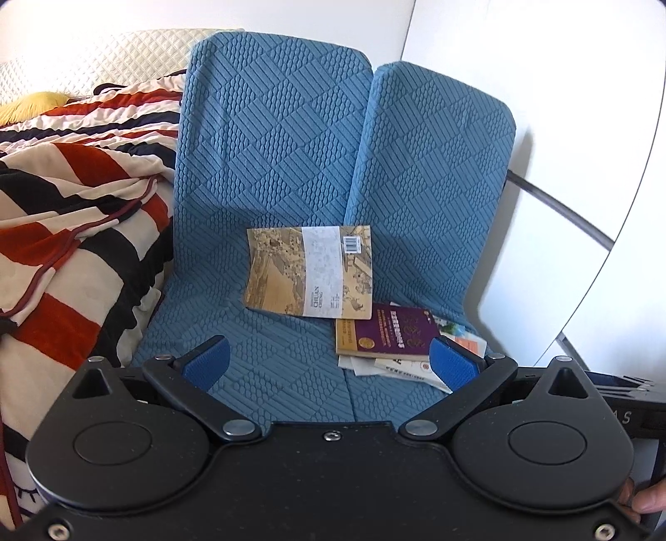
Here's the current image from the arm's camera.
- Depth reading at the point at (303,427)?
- Roughly 2.5 in.
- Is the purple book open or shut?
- Shut
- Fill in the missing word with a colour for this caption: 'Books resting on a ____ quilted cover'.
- Blue
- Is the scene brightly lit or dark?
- Brightly lit
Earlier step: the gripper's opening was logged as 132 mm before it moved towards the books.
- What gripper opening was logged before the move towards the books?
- 132 mm
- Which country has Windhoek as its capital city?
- Namibia
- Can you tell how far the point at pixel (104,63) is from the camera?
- Roughly 45.1 in.
